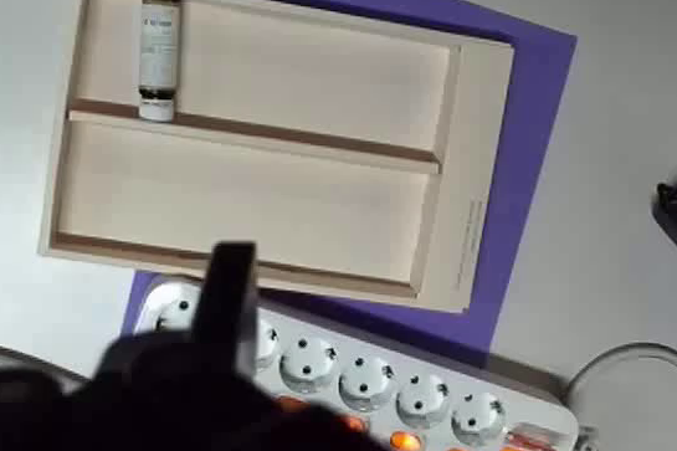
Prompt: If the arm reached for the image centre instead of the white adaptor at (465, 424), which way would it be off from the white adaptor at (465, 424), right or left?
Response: left

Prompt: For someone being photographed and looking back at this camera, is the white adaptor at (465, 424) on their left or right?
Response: left

